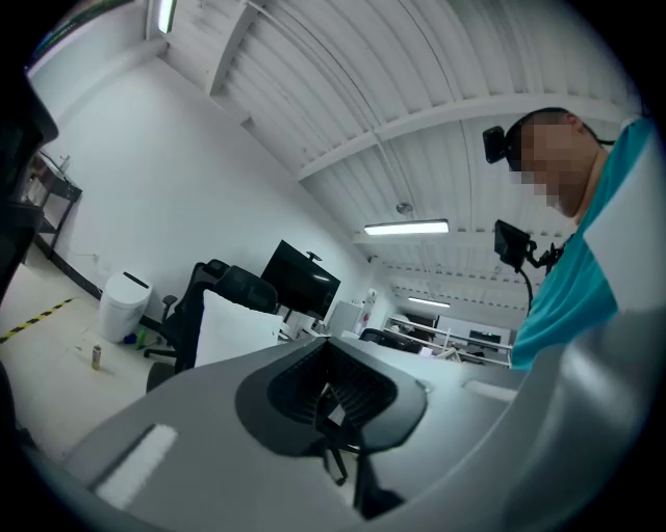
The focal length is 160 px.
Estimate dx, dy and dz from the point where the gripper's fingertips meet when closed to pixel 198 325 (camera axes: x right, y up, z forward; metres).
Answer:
(-0.608, -0.226, 0.456)

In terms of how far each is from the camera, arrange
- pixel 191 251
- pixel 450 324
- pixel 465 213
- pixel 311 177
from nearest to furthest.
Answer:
pixel 191 251
pixel 465 213
pixel 311 177
pixel 450 324

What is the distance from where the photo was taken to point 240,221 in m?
1.741

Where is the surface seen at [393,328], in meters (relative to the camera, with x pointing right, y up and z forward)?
(1.905, -1.927, 4.321)

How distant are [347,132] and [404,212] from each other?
110.6 centimetres

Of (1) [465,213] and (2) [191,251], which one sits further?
(1) [465,213]

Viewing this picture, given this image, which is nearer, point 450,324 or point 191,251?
point 191,251

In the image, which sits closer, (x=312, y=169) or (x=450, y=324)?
(x=312, y=169)

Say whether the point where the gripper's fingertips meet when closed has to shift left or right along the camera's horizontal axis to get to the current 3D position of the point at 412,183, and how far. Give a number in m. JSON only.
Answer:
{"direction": "right", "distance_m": 0.985}

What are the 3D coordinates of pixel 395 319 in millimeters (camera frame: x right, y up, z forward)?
(2035, -1703, 4509)

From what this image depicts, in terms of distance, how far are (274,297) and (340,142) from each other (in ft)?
5.987

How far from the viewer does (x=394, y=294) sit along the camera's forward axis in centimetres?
482.7

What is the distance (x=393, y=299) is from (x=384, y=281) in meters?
1.087

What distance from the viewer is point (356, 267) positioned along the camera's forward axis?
11.292 feet

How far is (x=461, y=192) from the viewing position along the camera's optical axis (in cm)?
139.8

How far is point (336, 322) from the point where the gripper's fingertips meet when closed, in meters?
2.897

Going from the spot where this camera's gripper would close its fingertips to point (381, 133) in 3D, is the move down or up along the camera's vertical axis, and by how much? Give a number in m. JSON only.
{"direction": "up", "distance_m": 1.260}

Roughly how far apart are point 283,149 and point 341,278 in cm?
247.2

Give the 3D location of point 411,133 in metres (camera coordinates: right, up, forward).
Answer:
(0.778, 1.258, 1.143)

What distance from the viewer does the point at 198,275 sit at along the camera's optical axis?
1.251 meters

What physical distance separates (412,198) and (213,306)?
227.4 cm

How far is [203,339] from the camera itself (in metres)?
0.477

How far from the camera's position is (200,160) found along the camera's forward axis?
128.8 centimetres

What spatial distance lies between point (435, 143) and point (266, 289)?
189.2 cm

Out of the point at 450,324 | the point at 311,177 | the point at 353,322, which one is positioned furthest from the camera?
the point at 450,324

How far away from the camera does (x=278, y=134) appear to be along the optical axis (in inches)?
67.33

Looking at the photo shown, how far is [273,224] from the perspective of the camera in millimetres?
2041
